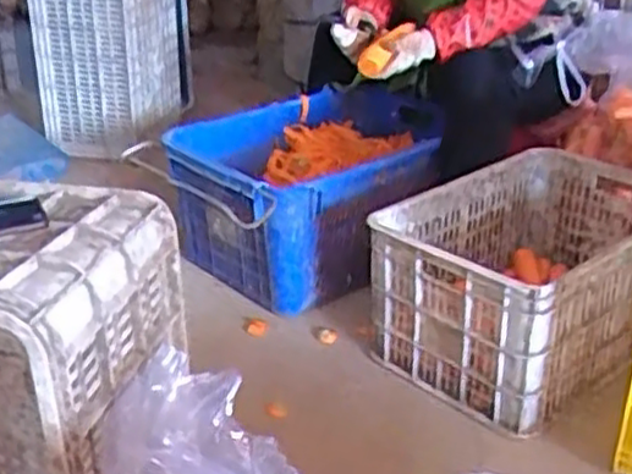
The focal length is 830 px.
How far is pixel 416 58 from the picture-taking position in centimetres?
166.4

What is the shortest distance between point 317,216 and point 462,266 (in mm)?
349

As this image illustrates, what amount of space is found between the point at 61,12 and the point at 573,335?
1.624 m

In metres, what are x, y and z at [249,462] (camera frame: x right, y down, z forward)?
(-0.058, 0.198, 0.730)

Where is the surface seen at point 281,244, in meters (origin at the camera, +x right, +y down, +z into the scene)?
(-0.061, 0.014, 1.490)

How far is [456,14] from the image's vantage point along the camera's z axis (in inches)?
61.40

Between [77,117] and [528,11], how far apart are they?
3.902 feet

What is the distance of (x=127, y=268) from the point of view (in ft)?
2.608

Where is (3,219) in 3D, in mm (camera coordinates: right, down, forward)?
(-316, -18, 831)

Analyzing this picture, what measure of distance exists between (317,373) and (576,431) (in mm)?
442

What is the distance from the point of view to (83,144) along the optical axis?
2.183 metres

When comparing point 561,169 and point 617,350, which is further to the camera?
point 561,169

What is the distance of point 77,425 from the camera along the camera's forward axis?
2.334ft

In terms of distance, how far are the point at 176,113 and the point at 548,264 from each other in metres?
1.138

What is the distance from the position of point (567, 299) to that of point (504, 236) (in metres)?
0.426

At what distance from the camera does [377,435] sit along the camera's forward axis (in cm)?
133.8

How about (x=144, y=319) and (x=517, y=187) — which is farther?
(x=517, y=187)

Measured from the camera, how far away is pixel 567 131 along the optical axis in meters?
1.649

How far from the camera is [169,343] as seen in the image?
881 millimetres

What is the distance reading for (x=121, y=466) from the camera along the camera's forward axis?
2.528 feet

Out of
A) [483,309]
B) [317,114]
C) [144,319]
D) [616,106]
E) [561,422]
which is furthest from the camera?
[317,114]

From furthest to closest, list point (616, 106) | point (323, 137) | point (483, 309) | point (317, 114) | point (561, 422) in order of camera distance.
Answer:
1. point (317, 114)
2. point (323, 137)
3. point (616, 106)
4. point (561, 422)
5. point (483, 309)

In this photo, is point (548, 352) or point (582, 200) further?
point (582, 200)
